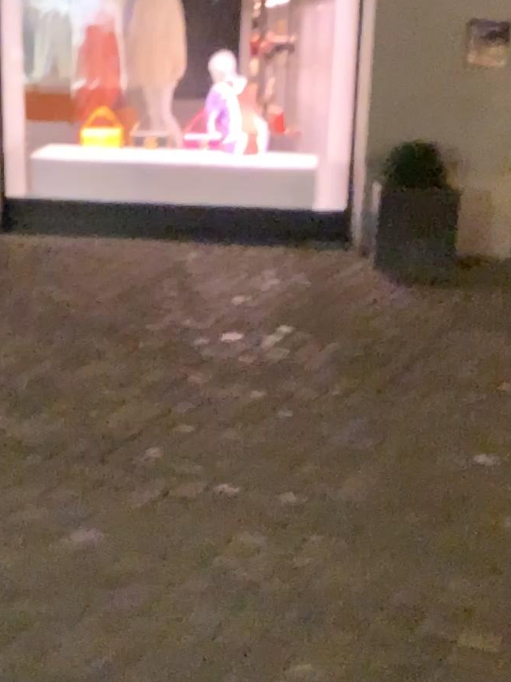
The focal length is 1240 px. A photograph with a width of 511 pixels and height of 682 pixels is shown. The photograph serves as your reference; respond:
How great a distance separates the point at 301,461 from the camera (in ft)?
13.8

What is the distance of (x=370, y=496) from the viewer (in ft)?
12.8

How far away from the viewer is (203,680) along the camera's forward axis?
268 centimetres

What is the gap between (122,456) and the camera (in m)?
4.20

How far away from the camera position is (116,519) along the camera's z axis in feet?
11.9
